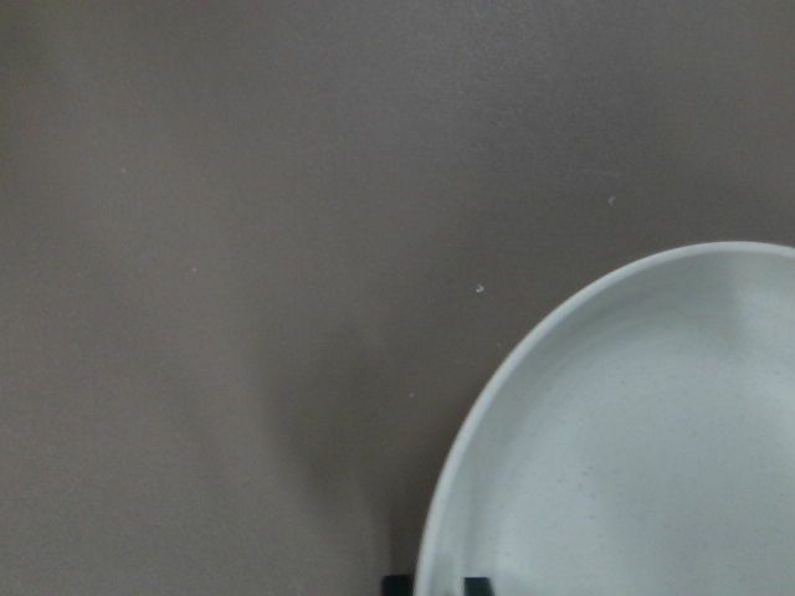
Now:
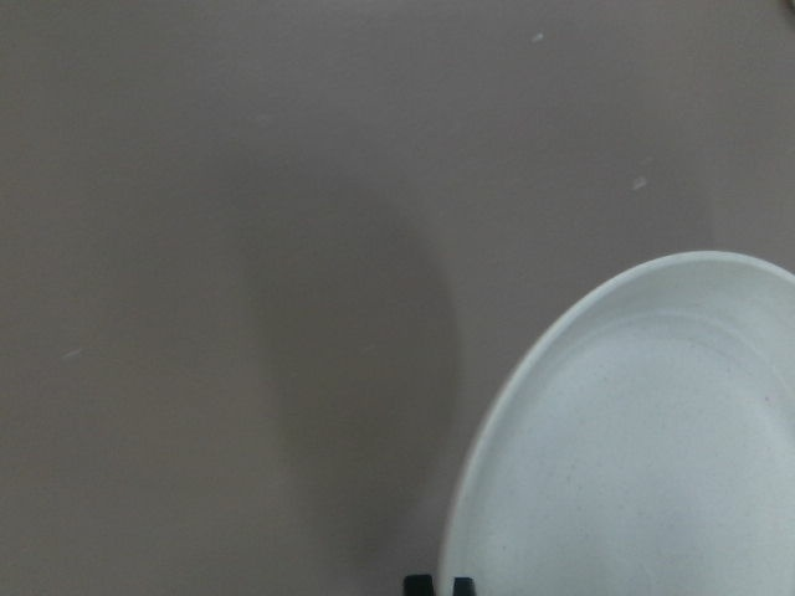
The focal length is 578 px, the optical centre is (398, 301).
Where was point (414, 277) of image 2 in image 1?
out of view
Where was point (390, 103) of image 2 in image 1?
out of view
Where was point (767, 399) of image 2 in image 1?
out of view
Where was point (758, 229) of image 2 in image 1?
out of view
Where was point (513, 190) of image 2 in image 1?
out of view
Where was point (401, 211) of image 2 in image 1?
out of view
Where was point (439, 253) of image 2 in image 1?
out of view
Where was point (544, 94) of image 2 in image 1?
out of view
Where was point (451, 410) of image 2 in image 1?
out of view
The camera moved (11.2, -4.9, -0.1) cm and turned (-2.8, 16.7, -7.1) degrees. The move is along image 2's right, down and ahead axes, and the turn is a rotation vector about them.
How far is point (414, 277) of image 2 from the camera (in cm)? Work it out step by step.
Match in image 1: out of view, so can't triangulate
Depth by eye ~ 25.6 cm
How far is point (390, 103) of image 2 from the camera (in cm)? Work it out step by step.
Match in image 1: out of view, so can't triangulate
Depth by eye ~ 24.8 cm
